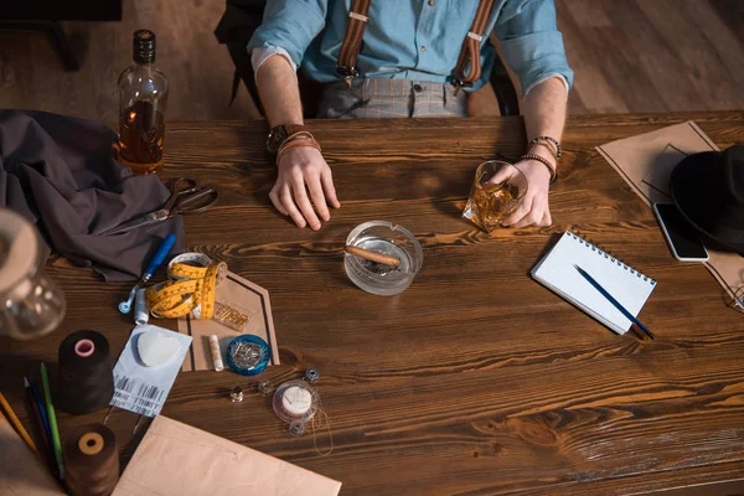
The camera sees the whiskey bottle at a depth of 6.8 ft.
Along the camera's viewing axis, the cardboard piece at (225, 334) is 6.2 ft out.
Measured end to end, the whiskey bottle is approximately 0.8 ft.
